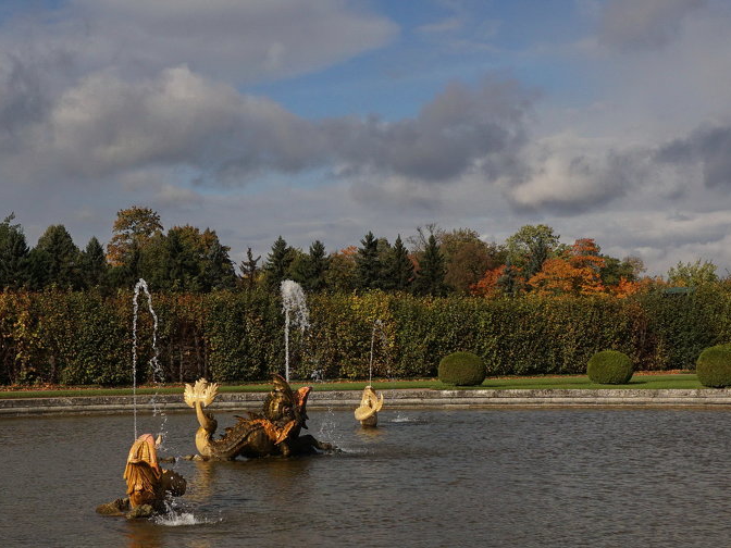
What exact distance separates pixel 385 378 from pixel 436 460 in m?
26.9

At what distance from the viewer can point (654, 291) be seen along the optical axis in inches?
2102

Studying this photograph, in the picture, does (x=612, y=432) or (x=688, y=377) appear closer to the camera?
(x=612, y=432)

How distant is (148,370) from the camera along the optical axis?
4237 cm

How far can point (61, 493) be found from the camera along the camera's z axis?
1495 cm

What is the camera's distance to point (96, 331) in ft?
137

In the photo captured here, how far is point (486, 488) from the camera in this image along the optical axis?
49.2 ft

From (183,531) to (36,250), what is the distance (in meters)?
70.0

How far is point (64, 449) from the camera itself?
2052 centimetres

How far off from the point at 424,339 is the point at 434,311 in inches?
57.1

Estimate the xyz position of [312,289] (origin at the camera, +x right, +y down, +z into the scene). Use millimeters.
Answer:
(-3723, 1120, 73383)

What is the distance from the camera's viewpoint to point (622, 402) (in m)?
30.4

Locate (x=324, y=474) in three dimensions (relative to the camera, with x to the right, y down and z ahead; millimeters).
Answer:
(-651, 3224, 16615)

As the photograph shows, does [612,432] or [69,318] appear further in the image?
[69,318]

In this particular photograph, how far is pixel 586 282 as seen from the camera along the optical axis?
7661 centimetres

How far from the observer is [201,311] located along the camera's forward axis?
43480 mm

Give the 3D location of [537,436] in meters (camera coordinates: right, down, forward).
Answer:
(3.68, 3.47, 21.88)

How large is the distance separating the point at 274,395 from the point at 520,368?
30.3 m

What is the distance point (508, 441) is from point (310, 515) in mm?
8733

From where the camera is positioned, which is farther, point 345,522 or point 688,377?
point 688,377

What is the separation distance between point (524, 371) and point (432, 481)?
108 ft

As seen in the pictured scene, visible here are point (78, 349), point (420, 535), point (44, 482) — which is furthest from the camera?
point (78, 349)

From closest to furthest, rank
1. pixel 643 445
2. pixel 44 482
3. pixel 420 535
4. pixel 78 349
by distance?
1. pixel 420 535
2. pixel 44 482
3. pixel 643 445
4. pixel 78 349
